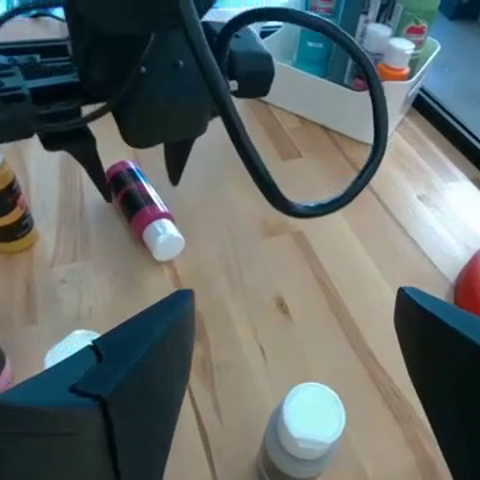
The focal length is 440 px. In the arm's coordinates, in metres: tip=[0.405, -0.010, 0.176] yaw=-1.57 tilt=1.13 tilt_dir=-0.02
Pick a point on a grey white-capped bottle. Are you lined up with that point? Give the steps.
Grey white-capped bottle: at (304, 427)
Going straight down, the gripper lands at: (279, 443)
Error right in the image ≈ 0.009 m
Error up in the image ≈ 0.003 m
Image right, in the arm's axes = (cos(yaw), sin(yaw)) = (cos(-1.57), sin(-1.57)) = (0.001, -1.000)
Image up, in the arm's axes = (-sin(yaw), cos(yaw)) = (1.000, 0.001)
Move = error right × image right + error up × image up = 0.009 × (0.001, -1.000) + 0.003 × (1.000, 0.001) = (0.003, -0.009) m
Target = tip + move = (0.405, -0.010) + (0.003, -0.009) = (0.408, -0.019) m
Distance to move = √(0.003² + (-0.009)²) = 0.009 m
Lined up (within 0.02 m)? 0.009 < 0.02, so yes
